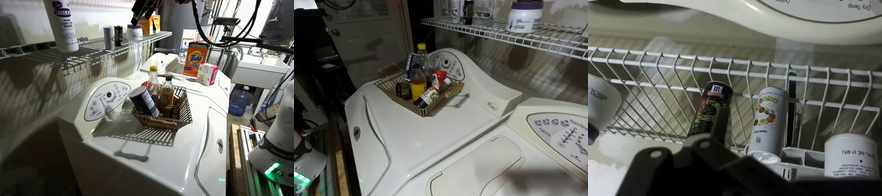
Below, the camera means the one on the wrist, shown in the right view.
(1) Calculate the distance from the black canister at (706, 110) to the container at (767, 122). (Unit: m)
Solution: The black canister at (706, 110) and the container at (767, 122) sit about 0.079 m from each other.
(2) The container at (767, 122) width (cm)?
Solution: The container at (767, 122) measures 3.9 cm across.
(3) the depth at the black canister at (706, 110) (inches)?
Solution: From where the picture was taken, the black canister at (706, 110) is about 13.5 in away.
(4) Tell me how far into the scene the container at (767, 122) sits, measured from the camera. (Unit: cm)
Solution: The container at (767, 122) sits 32.8 cm from the camera.
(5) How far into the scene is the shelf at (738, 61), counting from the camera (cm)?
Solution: The distance between the lens and the shelf at (738, 61) is 36.5 cm.
